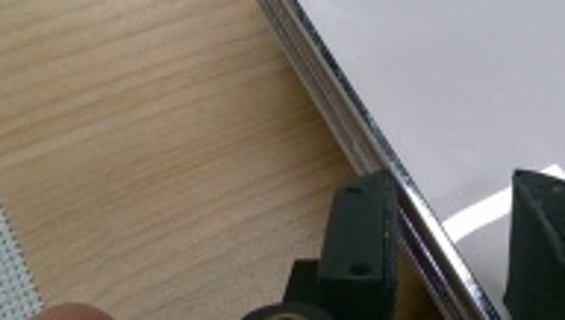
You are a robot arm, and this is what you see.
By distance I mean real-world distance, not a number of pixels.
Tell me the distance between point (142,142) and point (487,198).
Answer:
~7.2 cm
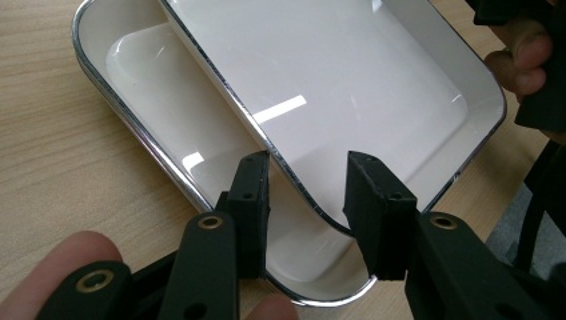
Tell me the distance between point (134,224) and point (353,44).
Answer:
~16.8 cm
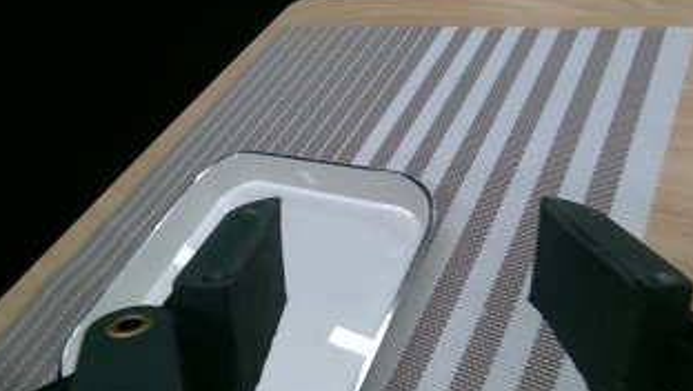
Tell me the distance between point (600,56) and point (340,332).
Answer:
~20.5 cm
